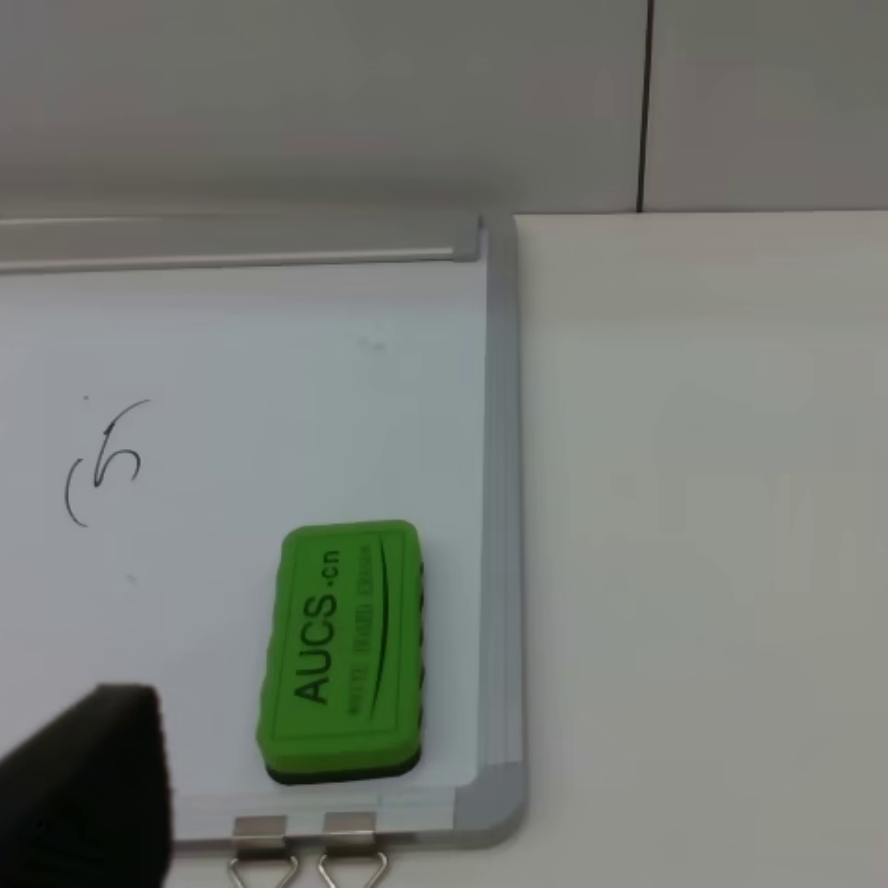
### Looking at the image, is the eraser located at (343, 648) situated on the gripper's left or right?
left

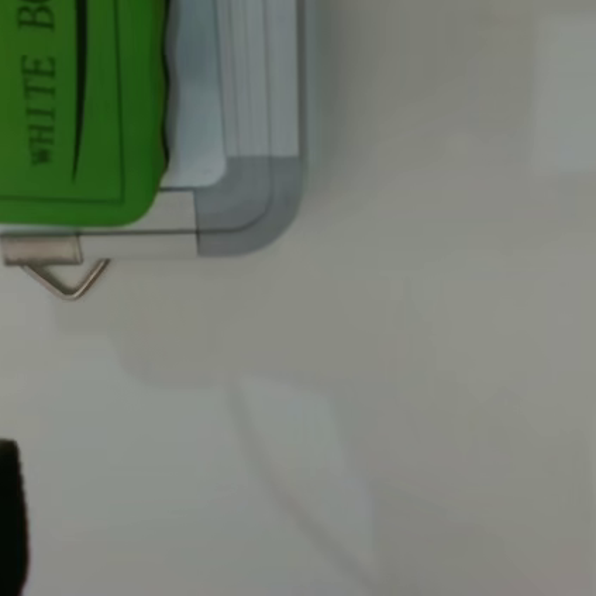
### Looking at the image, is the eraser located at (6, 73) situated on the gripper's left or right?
left

